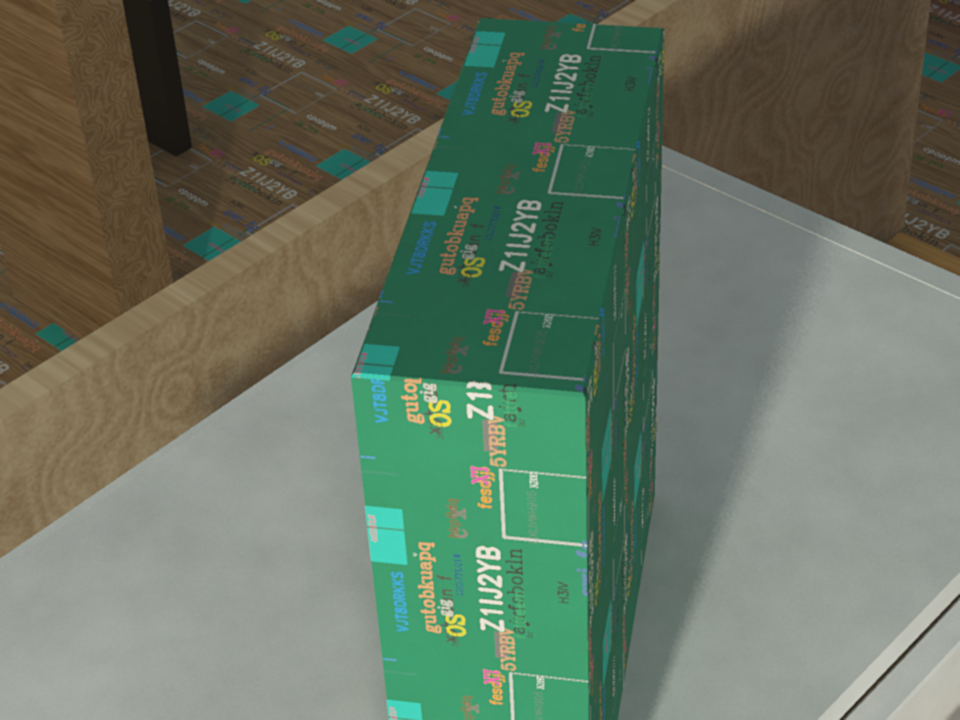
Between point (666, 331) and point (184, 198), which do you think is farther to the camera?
point (184, 198)

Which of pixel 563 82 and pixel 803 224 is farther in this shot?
pixel 803 224

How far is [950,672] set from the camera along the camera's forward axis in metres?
0.67

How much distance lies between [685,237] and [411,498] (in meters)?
0.36

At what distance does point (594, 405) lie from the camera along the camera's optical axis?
1.555ft

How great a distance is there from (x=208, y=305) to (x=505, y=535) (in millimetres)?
548

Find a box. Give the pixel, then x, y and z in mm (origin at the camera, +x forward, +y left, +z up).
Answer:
(520, 382), at (457, -10, -5)

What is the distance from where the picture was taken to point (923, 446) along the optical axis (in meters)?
0.72

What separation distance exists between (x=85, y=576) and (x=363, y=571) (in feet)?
0.32

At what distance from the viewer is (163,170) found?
2980 mm

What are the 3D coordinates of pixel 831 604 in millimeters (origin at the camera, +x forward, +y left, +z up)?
(659, -119, -83)

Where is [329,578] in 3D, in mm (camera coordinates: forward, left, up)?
(679, 53, -76)

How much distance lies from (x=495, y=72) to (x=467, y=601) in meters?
0.16

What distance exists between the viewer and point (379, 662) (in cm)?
64.8

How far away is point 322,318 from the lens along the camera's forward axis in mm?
1085

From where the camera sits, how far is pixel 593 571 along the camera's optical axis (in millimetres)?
506

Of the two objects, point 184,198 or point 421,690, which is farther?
point 184,198

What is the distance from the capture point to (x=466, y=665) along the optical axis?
1.711 feet
